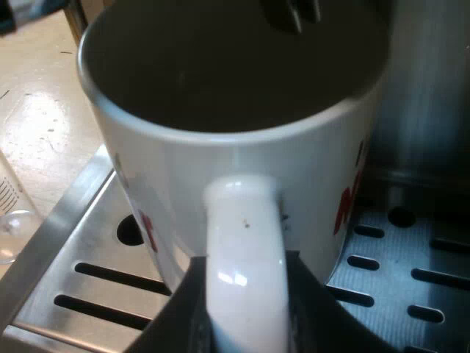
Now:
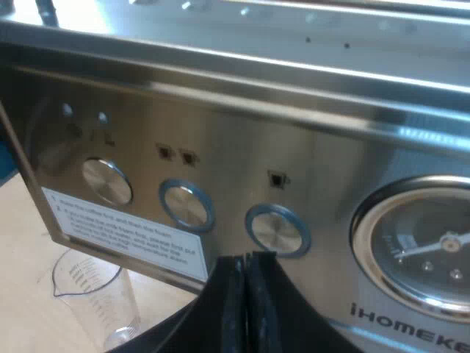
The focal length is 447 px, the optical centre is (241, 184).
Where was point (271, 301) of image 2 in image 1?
on the gripper
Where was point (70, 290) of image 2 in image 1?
out of view
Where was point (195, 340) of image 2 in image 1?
on the gripper
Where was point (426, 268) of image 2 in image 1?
out of view
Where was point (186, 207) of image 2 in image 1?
out of view
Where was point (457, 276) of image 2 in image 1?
out of view
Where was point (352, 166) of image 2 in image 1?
out of view
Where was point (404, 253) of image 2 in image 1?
out of view
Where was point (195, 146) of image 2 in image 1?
out of view
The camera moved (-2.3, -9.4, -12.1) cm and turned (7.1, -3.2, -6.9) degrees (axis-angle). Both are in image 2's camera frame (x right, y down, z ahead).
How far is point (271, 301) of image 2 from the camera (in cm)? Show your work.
Same point in image 1: it moves with the camera, so can't triangulate
Depth by eye ≈ 8.7 cm
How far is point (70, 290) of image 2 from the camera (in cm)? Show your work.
Same point in image 1: out of view, so can't triangulate
Depth by eye ≈ 33.8 cm
